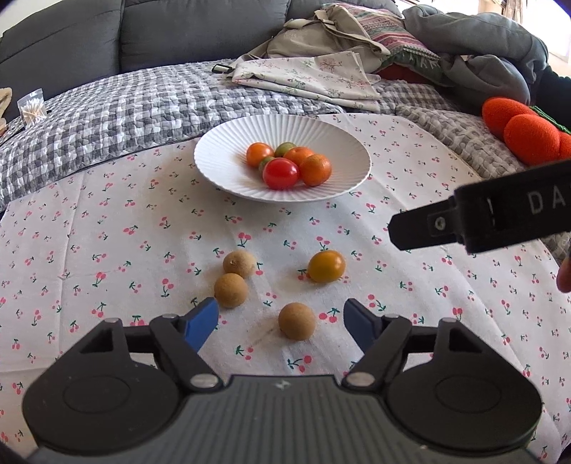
- Need to know if the spot at pixel x=145, y=87 is further from the camera than the spot at pixel x=432, y=180.
A. Yes B. No
- A.
- closer to camera: the spot at pixel x=276, y=413 or the spot at pixel x=196, y=195?
A. the spot at pixel x=276, y=413 B. the spot at pixel x=196, y=195
- A.
- From the camera's point of view, which is nearer: the spot at pixel x=150, y=197 or the spot at pixel x=353, y=79?
A. the spot at pixel x=353, y=79 B. the spot at pixel x=150, y=197
- B.
- depth from camera for the spot at pixel x=414, y=136
A. 69.1 centimeters B. 176.1 centimeters C. 43.3 centimeters D. 110.3 centimeters
- C.
- how far away is the spot at pixel x=432, y=180 from the spot at pixel x=414, y=136
A. 7.2 centimeters B. 13.2 centimeters
- B.
